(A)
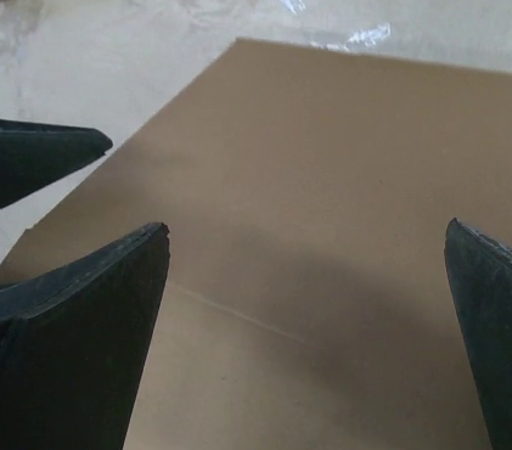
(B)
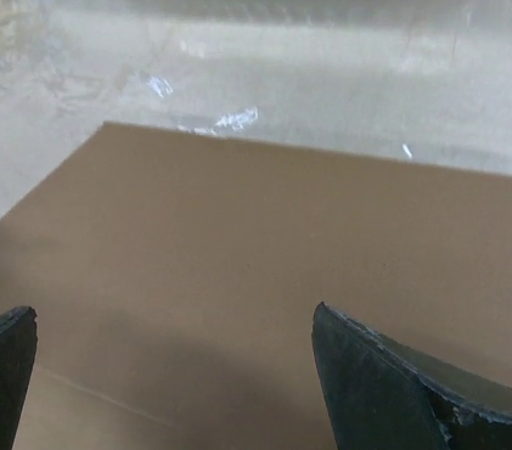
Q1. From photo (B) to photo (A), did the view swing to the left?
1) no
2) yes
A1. 2

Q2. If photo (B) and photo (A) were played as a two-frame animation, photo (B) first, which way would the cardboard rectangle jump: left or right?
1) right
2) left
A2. 1

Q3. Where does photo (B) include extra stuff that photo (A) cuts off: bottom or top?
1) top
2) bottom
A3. 1

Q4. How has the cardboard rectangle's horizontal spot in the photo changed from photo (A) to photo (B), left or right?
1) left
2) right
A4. 1

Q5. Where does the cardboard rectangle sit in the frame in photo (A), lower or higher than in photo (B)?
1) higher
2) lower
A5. 1

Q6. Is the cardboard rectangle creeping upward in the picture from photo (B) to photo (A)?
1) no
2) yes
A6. 2

